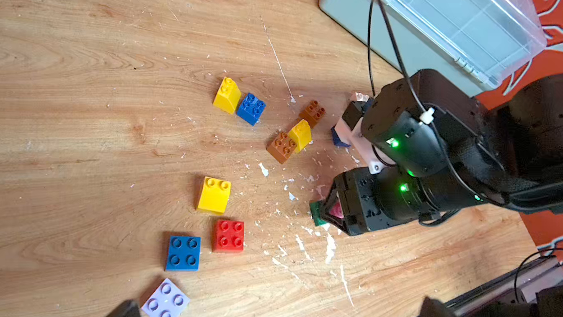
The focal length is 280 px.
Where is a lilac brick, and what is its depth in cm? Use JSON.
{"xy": [166, 303], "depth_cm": 26.9}
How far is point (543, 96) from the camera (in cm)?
21.4
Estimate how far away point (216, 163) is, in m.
0.370
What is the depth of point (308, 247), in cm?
37.9
